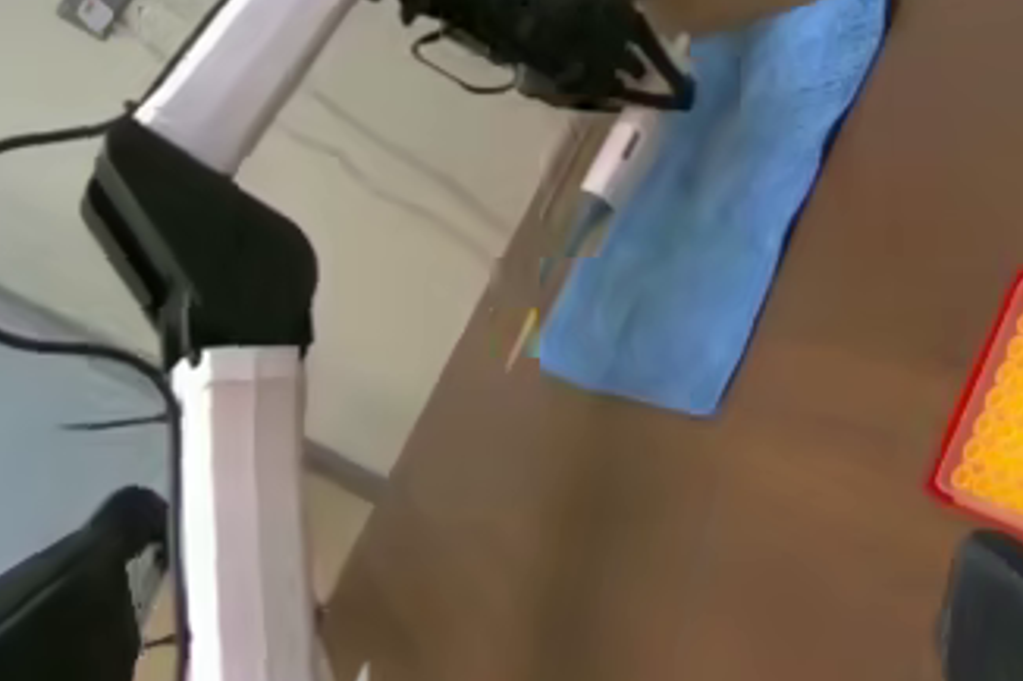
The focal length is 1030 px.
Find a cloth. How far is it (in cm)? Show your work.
Location: (654, 315)
Endpoints: (620, 394), (791, 10)
Span in pixels = sqrt((791 - 620)^2 + (394 - 10)^2) = 420 px
Actual span ≈ 30.5 cm
Distance from the camera = focal length * actual span / span in pixels = 1030 * 30.5 / 420 = 74.8 cm
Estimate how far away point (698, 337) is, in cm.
63.3
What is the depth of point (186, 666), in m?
0.475
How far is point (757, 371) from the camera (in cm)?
56.4
